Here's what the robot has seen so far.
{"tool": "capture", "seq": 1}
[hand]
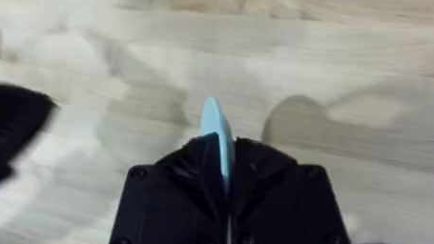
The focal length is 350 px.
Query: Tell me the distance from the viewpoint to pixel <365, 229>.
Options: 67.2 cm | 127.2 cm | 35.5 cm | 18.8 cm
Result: 35.5 cm
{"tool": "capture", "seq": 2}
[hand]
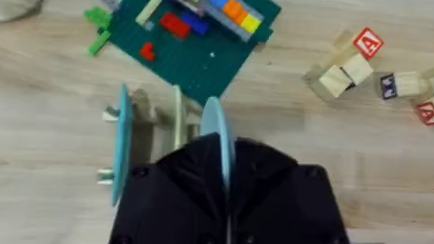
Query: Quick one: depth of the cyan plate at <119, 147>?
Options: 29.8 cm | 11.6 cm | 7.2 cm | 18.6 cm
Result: 29.8 cm
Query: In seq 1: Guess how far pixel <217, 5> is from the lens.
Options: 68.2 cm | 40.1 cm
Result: 40.1 cm
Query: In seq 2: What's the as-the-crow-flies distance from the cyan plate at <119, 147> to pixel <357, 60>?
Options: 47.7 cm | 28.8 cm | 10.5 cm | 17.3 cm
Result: 28.8 cm
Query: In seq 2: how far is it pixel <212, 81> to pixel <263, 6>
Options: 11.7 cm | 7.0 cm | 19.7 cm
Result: 11.7 cm
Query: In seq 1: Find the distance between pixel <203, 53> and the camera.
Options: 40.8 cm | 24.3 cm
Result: 40.8 cm
